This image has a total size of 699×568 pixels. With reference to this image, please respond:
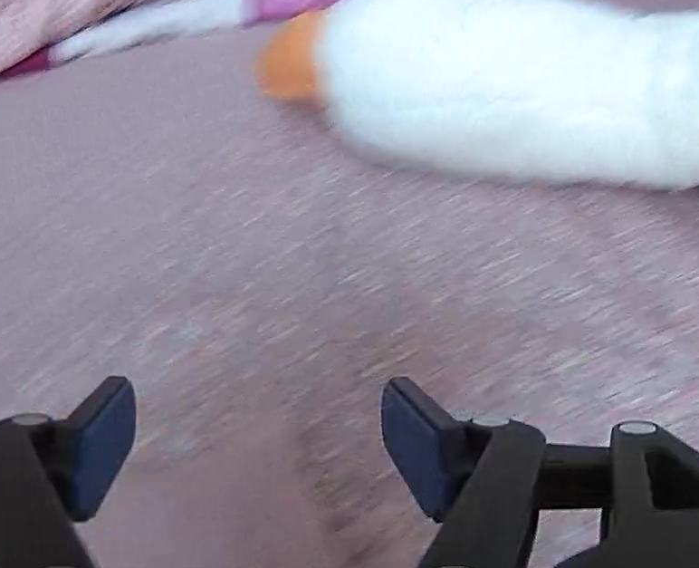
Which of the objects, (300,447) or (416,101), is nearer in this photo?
(300,447)

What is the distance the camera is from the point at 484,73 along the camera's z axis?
1.189 feet

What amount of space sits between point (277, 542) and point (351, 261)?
18.2 centimetres

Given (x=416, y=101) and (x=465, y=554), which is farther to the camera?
(x=416, y=101)

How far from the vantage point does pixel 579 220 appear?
0.376 meters

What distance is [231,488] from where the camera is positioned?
0.870 ft

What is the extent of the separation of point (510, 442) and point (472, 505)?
19 mm

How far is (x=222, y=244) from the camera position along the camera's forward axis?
0.419 metres

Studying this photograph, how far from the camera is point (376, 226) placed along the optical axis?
1.333ft

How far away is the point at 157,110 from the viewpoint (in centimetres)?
64.1

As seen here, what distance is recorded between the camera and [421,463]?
0.351ft

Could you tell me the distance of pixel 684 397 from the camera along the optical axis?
0.258m

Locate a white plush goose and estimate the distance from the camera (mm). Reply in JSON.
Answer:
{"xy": [564, 95], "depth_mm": 345}

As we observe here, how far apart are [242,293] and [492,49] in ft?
0.647

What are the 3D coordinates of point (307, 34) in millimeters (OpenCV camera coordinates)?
(-27, -174, 450)

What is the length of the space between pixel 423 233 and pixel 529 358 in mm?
121

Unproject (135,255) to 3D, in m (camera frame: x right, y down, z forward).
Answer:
(-0.139, -0.018, 0.424)

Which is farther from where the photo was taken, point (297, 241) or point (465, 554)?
point (297, 241)
